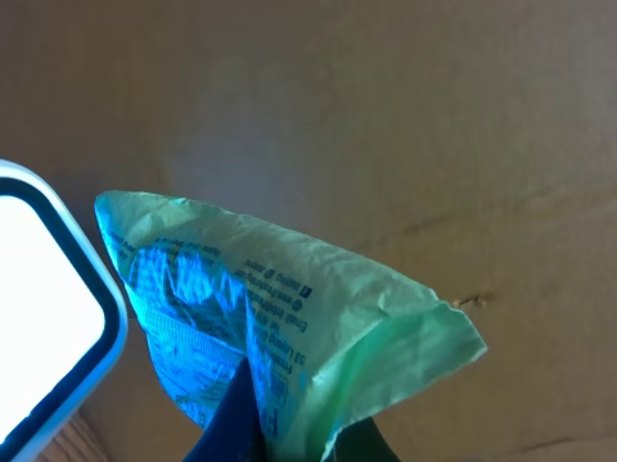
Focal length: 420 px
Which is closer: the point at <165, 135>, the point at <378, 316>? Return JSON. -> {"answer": "point at <378, 316>"}
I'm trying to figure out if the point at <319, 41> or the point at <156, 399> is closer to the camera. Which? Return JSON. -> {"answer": "point at <319, 41>"}
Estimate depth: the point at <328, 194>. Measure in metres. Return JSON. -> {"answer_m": 0.189}
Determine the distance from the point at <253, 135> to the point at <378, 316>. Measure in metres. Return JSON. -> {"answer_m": 0.134}
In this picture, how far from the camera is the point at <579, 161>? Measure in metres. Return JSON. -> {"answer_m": 0.172}
